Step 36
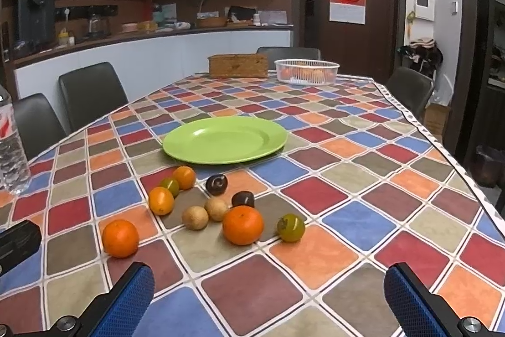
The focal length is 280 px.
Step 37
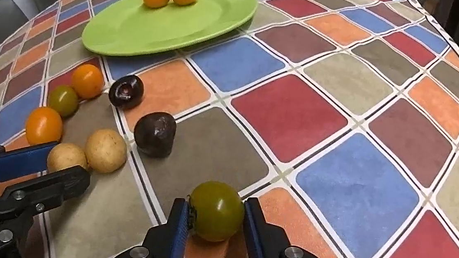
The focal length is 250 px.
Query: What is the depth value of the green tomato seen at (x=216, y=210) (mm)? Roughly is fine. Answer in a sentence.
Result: The green tomato seen at (x=216, y=210) sits about 109 millimetres away.
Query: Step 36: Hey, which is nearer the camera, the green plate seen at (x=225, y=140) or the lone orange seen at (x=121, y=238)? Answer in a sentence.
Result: It looks like the lone orange is nearer.
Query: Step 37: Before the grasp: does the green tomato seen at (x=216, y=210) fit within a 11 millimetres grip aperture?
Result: no
